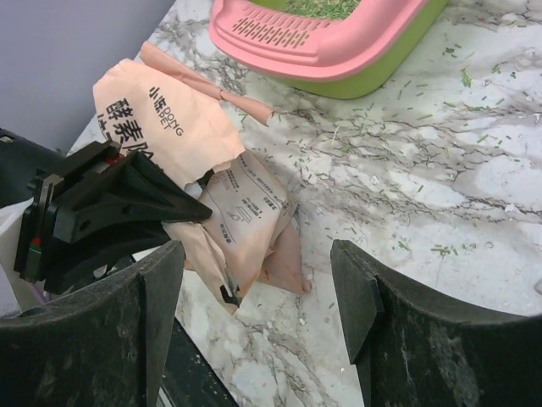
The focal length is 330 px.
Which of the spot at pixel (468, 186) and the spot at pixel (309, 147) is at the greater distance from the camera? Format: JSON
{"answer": "spot at pixel (309, 147)"}
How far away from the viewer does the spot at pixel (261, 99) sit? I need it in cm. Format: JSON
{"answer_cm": 47.7}
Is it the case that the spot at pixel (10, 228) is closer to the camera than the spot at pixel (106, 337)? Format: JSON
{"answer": false}
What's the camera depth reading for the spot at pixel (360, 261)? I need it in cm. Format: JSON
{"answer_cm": 11.4}
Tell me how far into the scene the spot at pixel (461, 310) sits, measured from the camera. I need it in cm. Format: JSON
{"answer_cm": 7.1}
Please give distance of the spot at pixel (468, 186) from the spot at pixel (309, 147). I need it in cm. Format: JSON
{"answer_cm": 17.8}
